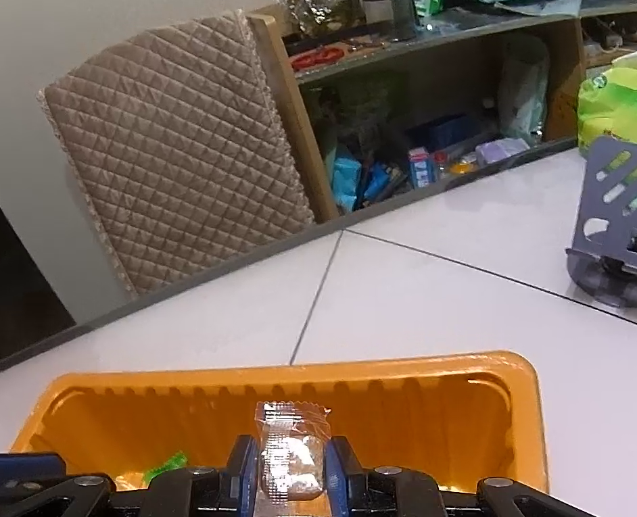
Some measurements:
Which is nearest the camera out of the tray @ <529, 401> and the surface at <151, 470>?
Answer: The tray @ <529, 401>
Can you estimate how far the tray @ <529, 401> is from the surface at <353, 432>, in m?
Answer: About 0.087 m
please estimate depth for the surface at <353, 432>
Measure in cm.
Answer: About 22.9 cm
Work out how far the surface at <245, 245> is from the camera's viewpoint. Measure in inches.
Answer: About 42.5 in
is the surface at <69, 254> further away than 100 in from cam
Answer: No
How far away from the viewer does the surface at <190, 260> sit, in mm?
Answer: About 1059 mm
